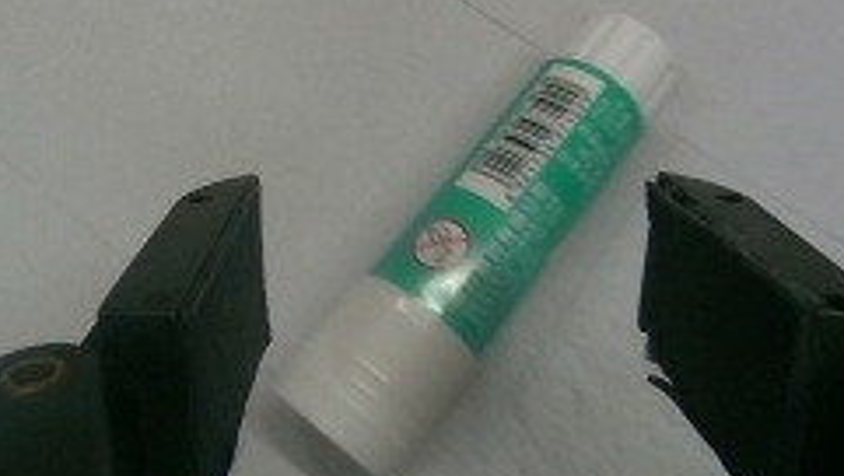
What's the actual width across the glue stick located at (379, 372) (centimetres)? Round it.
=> Close to 2 cm.
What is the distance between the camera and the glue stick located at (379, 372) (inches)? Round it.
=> Somewhere near 5 in.
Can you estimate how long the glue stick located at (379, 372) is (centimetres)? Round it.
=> About 9 cm.
